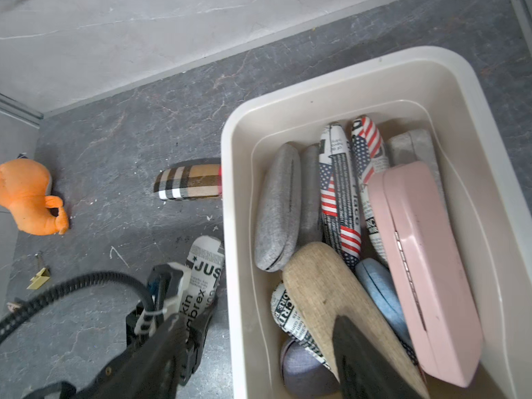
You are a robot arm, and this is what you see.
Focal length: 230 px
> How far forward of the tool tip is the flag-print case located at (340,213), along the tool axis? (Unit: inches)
5.8 in
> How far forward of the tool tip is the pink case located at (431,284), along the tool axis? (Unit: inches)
2.5 in
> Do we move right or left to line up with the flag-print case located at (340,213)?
Right
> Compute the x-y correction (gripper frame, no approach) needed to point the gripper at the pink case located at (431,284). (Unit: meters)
Right: 0.126 m, down: 0.044 m
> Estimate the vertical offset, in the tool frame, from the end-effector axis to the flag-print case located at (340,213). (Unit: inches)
Down: 1.5 in
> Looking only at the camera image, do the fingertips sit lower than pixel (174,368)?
No
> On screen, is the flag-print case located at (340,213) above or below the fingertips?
Above
